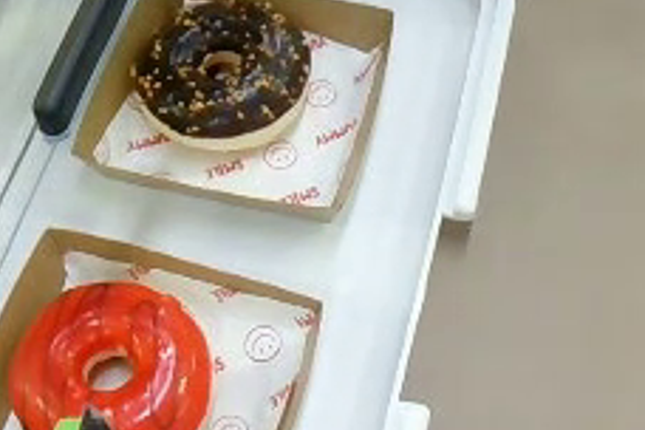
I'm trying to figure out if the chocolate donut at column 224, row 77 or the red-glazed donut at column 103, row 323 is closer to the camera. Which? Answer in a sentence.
Of the chocolate donut at column 224, row 77 and the red-glazed donut at column 103, row 323, the one in front from the camera's view is the red-glazed donut.
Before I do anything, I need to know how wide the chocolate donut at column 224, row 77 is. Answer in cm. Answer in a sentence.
For the chocolate donut at column 224, row 77, the width is 9.2 cm.
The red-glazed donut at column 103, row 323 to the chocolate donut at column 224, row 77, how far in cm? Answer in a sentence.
A straight line from the red-glazed donut at column 103, row 323 to the chocolate donut at column 224, row 77 would be 14.8 cm long.
